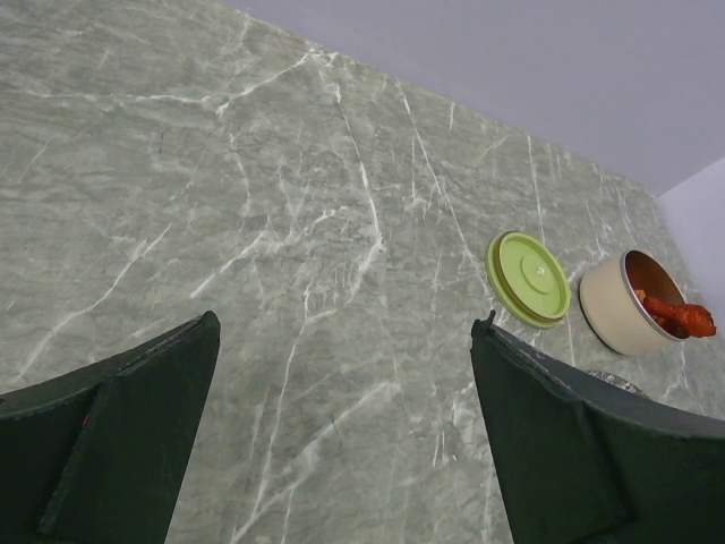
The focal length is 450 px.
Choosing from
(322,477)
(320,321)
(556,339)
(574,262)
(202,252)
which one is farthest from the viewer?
(574,262)

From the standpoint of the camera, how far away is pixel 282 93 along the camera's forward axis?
437mm

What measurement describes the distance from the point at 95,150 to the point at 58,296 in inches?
4.52

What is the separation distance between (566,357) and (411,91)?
14.45 inches

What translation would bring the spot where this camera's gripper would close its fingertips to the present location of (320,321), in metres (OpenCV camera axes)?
(-0.025, 0.018, 0.189)

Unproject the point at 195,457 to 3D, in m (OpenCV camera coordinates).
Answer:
(-0.096, 0.106, 0.255)

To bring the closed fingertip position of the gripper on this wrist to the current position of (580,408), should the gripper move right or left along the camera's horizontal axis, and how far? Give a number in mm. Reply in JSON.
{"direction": "right", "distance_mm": 44}

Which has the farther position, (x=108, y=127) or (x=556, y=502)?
(x=108, y=127)

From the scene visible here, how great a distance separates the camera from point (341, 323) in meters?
0.35

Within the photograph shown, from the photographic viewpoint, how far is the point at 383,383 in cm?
34.1

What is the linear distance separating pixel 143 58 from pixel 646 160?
78.4 cm

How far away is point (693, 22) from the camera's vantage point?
54.1 cm

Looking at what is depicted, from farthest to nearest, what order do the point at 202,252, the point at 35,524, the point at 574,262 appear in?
the point at 574,262, the point at 202,252, the point at 35,524

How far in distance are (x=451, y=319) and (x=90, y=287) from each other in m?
0.29

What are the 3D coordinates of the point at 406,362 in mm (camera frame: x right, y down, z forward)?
(37, 71, 361)

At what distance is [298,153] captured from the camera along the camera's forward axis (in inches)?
16.12

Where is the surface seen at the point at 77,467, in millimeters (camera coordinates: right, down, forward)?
(-50, 34, 78)

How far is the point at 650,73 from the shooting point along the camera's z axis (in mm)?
602

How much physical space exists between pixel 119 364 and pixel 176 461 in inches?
1.40

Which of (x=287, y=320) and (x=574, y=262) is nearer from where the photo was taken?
(x=287, y=320)

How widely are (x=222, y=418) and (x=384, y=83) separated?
1.419ft

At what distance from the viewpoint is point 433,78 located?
0.57 meters

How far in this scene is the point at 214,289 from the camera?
30.8 cm

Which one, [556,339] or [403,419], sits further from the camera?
[556,339]

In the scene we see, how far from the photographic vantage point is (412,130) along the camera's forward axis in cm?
51.9

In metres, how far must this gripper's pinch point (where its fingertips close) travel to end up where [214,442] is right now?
0.16

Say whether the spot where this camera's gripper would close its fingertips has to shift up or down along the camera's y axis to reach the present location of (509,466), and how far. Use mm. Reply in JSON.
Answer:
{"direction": "down", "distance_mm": 31}
